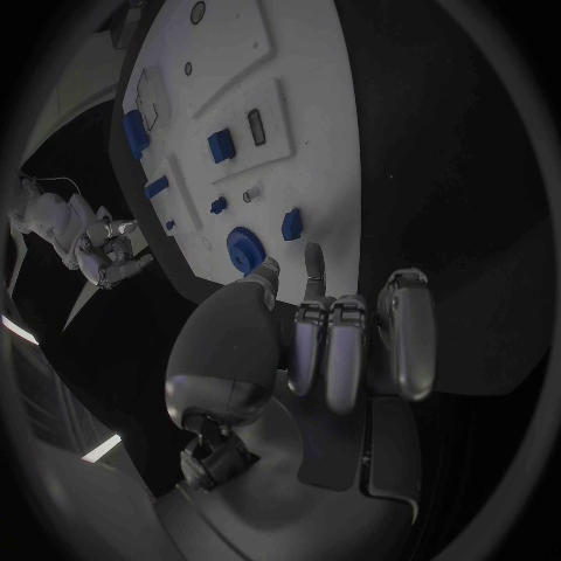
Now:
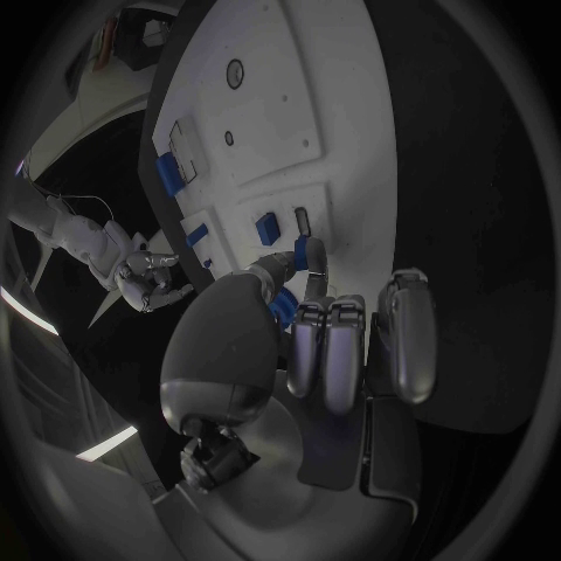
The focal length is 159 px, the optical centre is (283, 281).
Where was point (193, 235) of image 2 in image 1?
[152, 187]
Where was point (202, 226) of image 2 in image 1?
[163, 178]
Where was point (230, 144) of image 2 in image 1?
[189, 74]
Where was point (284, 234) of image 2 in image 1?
[239, 150]
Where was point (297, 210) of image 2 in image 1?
[250, 115]
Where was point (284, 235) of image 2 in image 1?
[239, 151]
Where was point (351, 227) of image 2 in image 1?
[308, 120]
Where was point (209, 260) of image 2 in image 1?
[172, 221]
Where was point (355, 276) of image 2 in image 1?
[321, 183]
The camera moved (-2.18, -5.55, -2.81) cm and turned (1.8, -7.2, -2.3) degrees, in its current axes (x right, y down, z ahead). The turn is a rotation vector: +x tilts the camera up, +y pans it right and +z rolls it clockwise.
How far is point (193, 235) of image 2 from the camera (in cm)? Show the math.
Match in image 1: (152, 187)
Lens distortion: too large to triangulate
Estimated depth ~ 22.1 cm
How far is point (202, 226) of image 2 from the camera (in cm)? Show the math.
Match in image 1: (163, 178)
Lens distortion: too large to triangulate
Estimated depth ~ 23.2 cm
